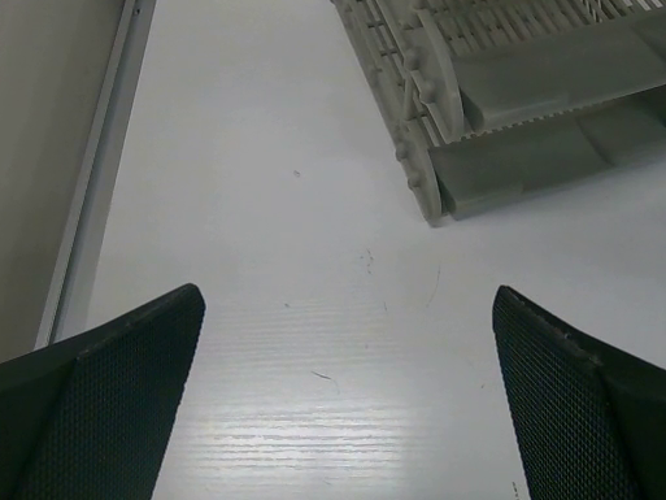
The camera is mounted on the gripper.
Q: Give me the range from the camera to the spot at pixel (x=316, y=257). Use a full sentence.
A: The spot at pixel (x=316, y=257) appears at a camera distance of 15.6 inches.
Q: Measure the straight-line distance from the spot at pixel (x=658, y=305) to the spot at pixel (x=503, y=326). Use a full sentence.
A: The distance from the spot at pixel (x=658, y=305) to the spot at pixel (x=503, y=326) is 12.0 inches.
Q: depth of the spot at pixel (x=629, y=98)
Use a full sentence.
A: From the look of it, the spot at pixel (x=629, y=98) is 16.9 inches from the camera.
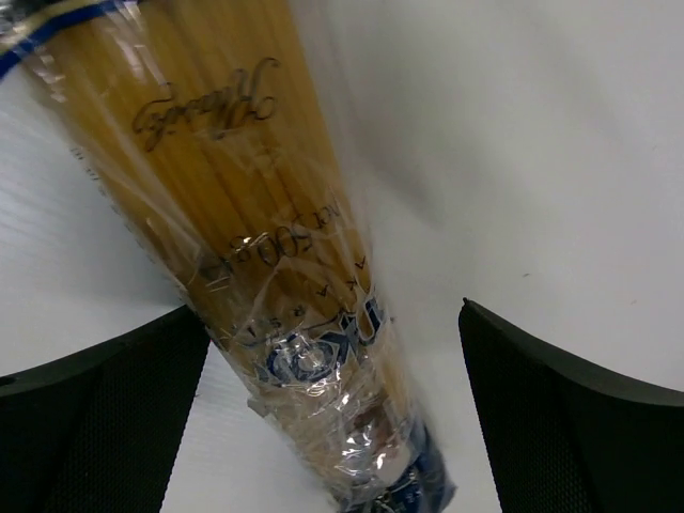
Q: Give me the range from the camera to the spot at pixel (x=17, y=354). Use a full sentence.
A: The spot at pixel (x=17, y=354) appears at a camera distance of 5.4 inches.
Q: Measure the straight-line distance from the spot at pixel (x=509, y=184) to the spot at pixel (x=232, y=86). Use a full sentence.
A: The distance from the spot at pixel (x=509, y=184) to the spot at pixel (x=232, y=86) is 4.8 inches.
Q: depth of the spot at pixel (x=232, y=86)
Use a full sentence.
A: From the look of it, the spot at pixel (x=232, y=86) is 3.6 inches from the camera.
